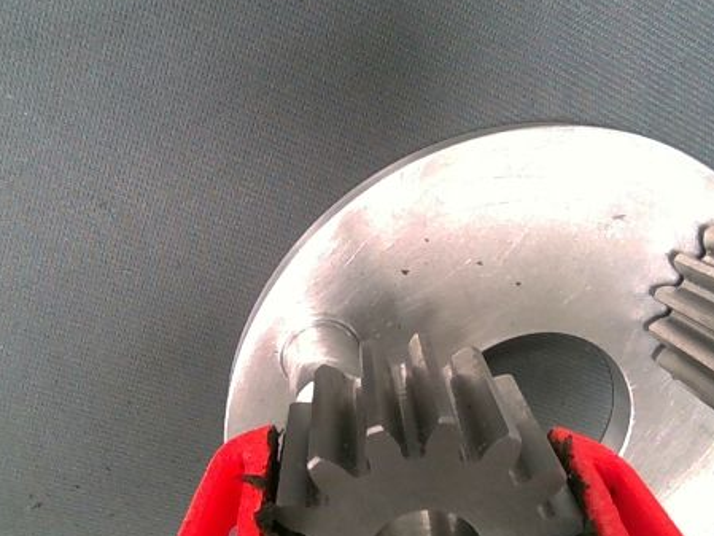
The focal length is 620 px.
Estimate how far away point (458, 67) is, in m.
0.12
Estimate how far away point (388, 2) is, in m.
0.12
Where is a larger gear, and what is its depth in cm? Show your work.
Pixel: (426, 498)
Opposite edges: (277, 499), (574, 503)
Size in the image = sqrt((574 - 277)**2 + (503 - 499)**2) = 297 px
Actual size ~ 3.9 cm
Depth = focal length * actual size / size in the image = 620 * 3.9 / 297 = 8.1 cm
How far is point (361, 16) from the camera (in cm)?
11.7
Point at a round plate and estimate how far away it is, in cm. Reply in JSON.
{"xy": [490, 239], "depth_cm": 12.8}
